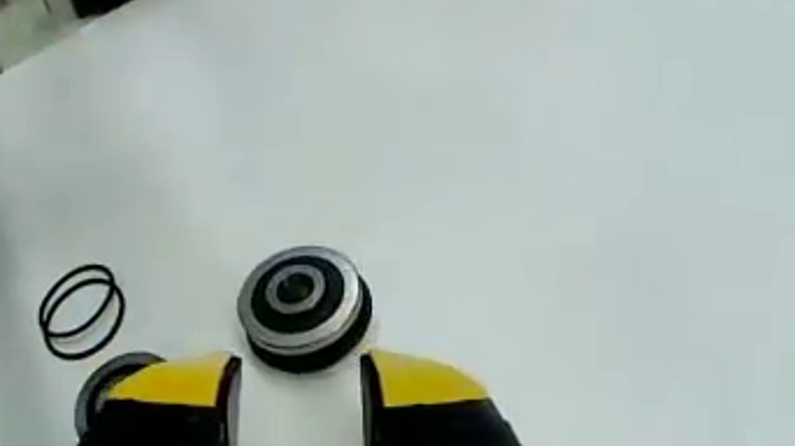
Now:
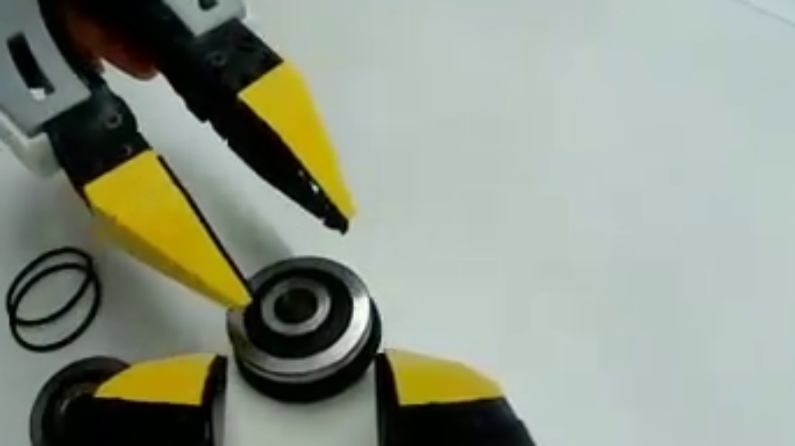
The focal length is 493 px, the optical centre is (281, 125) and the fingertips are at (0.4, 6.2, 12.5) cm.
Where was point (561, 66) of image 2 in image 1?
[525, 49]
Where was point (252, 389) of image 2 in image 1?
[260, 361]
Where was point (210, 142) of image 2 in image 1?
[204, 155]
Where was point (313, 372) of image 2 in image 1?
[313, 344]
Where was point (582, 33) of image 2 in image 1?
[545, 16]
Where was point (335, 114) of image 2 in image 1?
[318, 118]
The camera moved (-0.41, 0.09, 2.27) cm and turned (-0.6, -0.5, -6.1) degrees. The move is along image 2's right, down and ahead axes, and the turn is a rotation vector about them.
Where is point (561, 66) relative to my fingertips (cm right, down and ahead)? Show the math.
In image 1: (525, 49)
Lens distortion: too large to triangulate
Depth by eye ≈ 23.9 cm
Right of the camera ≈ 15.4 cm
Down from the camera ≈ -3.2 cm
From the fingertips = (right, down, depth) - fingertips = (15.4, -3.2, 23.9) - (0.4, 6.2, 12.5) = (15.0, -9.4, 11.4) cm
If I closed now, would that point be between the fingertips? no
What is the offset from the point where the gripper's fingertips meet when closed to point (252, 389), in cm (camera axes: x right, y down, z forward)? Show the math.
In image 1: (260, 361)
Lens distortion: too large to triangulate
Depth by eye ≈ 13.1 cm
Right of the camera ≈ -0.9 cm
Down from the camera ≈ 7.8 cm
From the fingertips = (right, down, depth) - fingertips = (-0.9, 7.8, 13.1) - (0.4, 6.2, 12.5) = (-1.3, 1.6, 0.6) cm
If I closed now, would that point be between the fingertips? maybe
